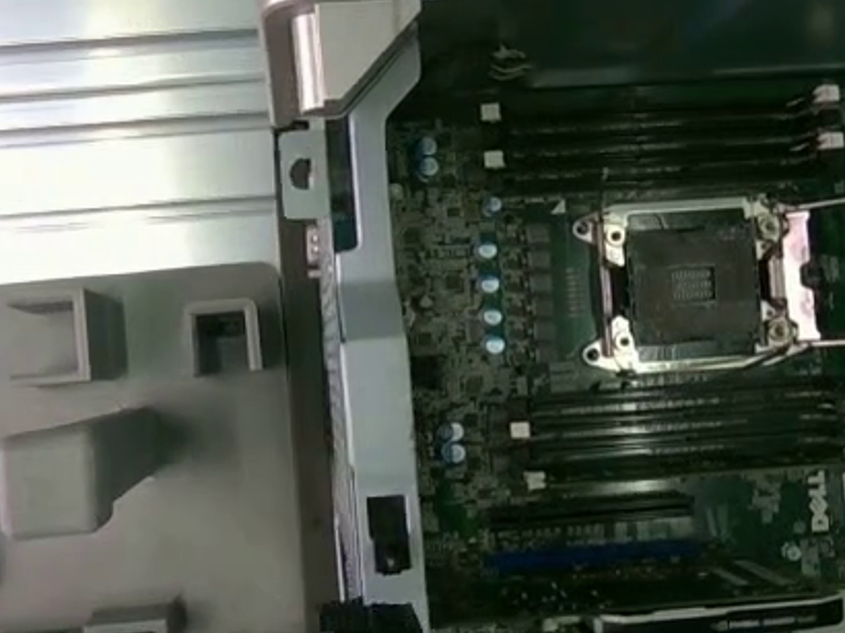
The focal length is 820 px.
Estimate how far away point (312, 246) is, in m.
0.346
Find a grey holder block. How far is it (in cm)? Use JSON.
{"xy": [64, 475], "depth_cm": 22.7}
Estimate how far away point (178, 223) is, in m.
0.375
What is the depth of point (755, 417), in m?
0.358
